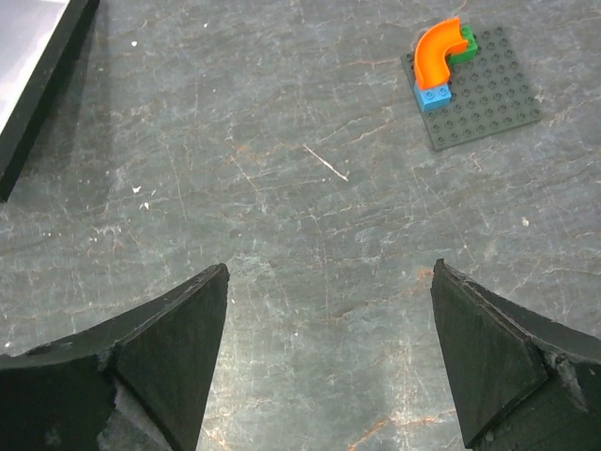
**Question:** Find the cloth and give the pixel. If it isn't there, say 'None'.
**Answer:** None

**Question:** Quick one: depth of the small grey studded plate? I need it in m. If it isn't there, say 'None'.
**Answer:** 0.451 m

